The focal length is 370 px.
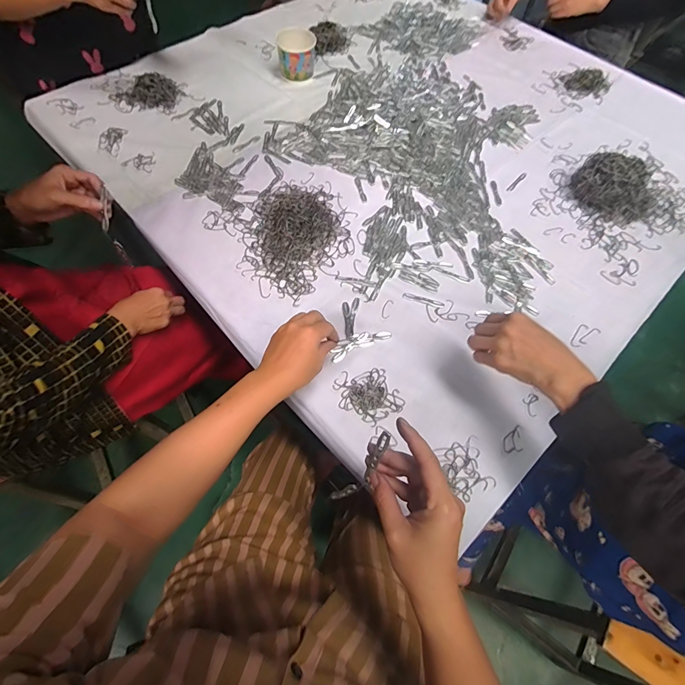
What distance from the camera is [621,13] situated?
97.7 centimetres

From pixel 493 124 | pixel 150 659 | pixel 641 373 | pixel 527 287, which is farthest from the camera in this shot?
pixel 641 373

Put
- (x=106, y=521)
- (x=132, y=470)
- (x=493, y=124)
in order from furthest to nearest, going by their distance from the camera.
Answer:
1. (x=493, y=124)
2. (x=132, y=470)
3. (x=106, y=521)

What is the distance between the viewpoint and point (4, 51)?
0.789 metres

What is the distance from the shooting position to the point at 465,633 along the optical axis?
294mm

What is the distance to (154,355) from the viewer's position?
0.668 m

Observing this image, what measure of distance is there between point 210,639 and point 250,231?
583 millimetres

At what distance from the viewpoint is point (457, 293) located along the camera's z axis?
24.70 inches

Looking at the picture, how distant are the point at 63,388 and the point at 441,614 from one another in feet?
1.676

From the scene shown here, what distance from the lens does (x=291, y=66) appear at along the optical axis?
86.0cm

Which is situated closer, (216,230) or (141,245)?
(216,230)

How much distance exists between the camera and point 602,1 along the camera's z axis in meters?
0.965

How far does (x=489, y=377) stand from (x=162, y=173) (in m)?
0.721

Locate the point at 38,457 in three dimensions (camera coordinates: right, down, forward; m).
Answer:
(-0.467, 0.177, 0.570)

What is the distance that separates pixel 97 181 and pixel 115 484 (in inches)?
17.09

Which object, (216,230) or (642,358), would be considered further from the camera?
(642,358)

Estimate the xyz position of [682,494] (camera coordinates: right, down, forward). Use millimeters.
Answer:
(304, 136, 331)

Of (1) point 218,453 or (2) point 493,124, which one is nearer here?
(1) point 218,453

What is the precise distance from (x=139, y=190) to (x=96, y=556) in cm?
66.7

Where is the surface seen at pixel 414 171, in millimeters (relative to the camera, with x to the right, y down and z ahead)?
(146, -346, 751)

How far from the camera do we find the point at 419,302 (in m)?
0.618

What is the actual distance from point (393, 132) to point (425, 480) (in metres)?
0.745

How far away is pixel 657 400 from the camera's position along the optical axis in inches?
53.18
